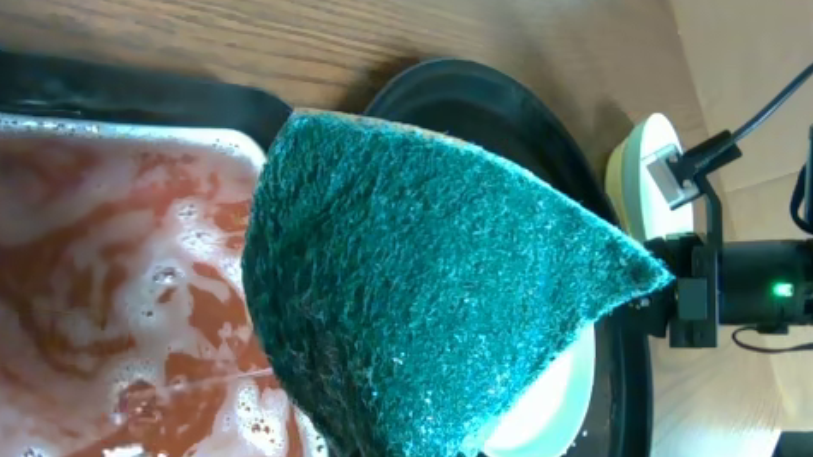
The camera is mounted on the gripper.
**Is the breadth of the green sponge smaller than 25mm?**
No.

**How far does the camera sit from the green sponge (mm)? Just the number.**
88

